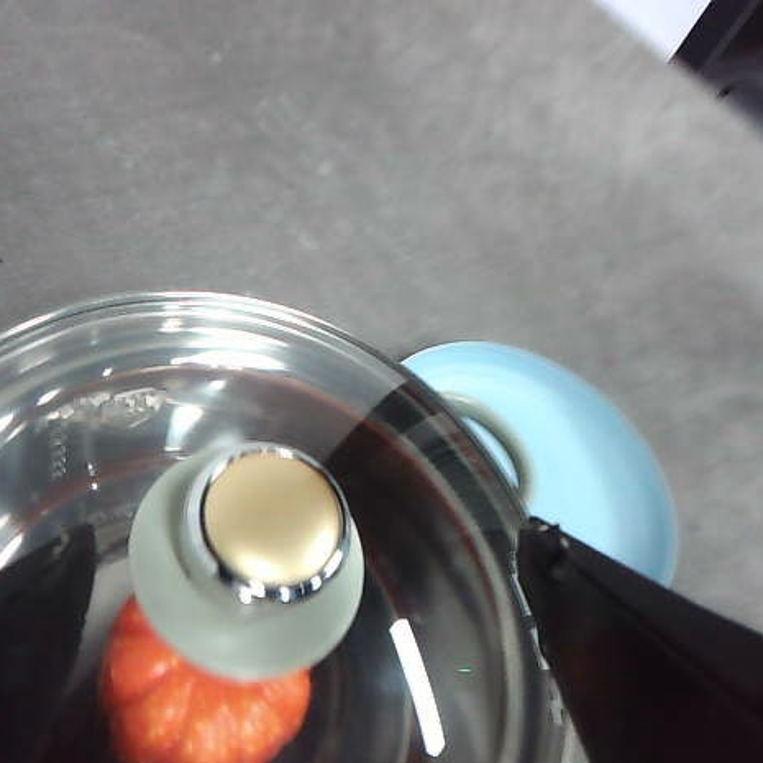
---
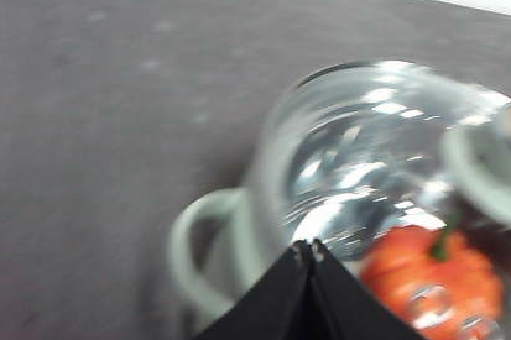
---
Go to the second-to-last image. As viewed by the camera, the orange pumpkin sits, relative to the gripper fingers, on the left.
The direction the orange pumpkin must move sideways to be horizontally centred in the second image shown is left.
